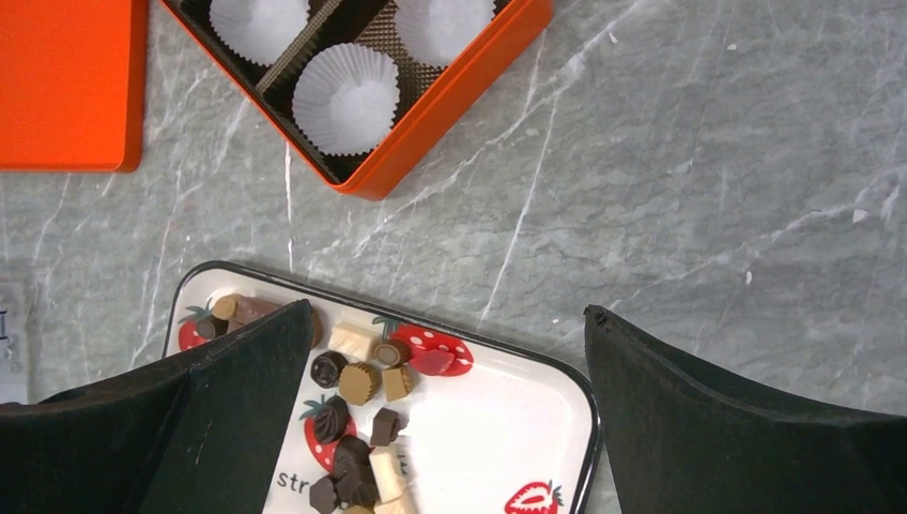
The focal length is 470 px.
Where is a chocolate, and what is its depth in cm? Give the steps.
Position in the image: (328, 363)
Edge pixels: (319, 384), (335, 351)
Span in the image = √((335 − 319)² + (384 − 351)²) = 37 px
Physical span ≈ 2.9 cm
Depth = focal length × physical span / span in the image = 470 × 2.9 / 37 = 36.8 cm
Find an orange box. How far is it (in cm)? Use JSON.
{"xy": [382, 170], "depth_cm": 32.1}
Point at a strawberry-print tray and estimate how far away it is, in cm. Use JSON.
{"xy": [498, 443], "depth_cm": 33.7}
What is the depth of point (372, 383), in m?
0.345
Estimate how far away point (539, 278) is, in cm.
33.5
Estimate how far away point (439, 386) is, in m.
0.348
